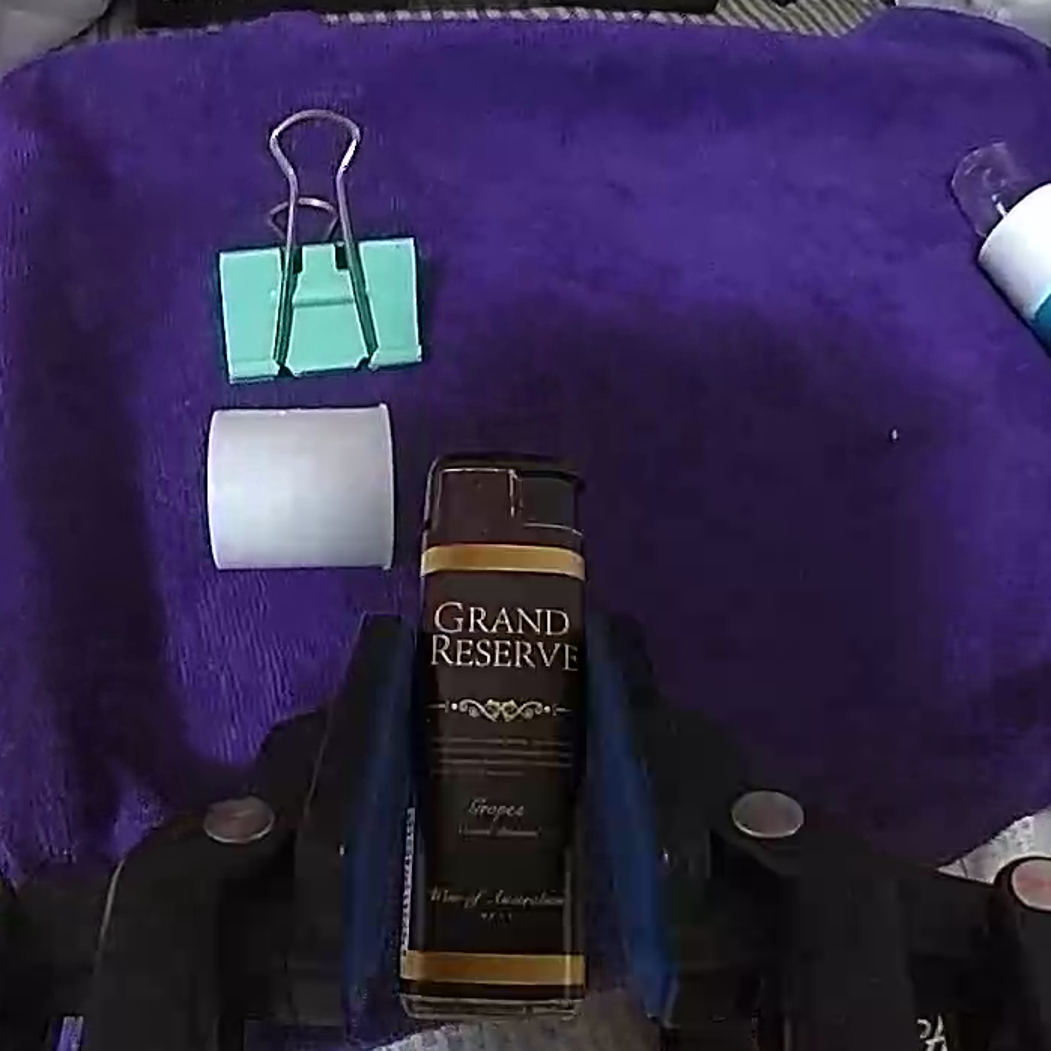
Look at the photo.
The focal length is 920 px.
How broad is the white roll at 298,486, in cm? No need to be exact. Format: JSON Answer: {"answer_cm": 3}
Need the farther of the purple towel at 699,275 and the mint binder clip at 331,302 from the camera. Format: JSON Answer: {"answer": "purple towel"}
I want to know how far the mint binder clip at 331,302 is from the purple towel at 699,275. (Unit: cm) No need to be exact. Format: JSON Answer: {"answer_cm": 10}
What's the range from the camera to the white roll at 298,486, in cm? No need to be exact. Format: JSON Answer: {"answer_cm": 15}
